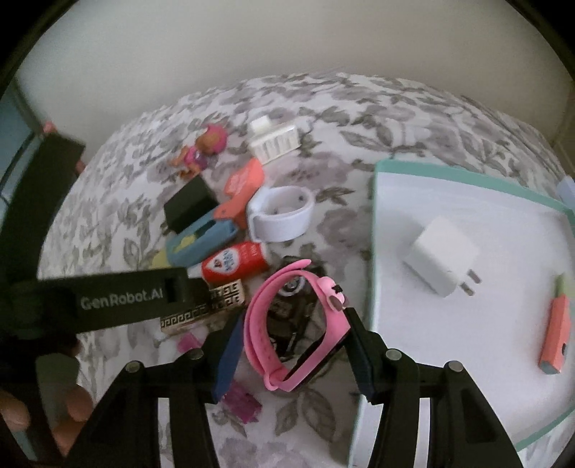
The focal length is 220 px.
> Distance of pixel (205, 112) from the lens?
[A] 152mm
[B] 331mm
B
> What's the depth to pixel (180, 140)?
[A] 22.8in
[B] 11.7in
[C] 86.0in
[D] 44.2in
B
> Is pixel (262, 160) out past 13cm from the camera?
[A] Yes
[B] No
A
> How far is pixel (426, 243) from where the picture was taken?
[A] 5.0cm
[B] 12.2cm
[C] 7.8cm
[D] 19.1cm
B
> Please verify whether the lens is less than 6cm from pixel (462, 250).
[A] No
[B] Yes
A
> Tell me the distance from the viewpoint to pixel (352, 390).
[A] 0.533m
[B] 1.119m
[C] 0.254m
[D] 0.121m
D
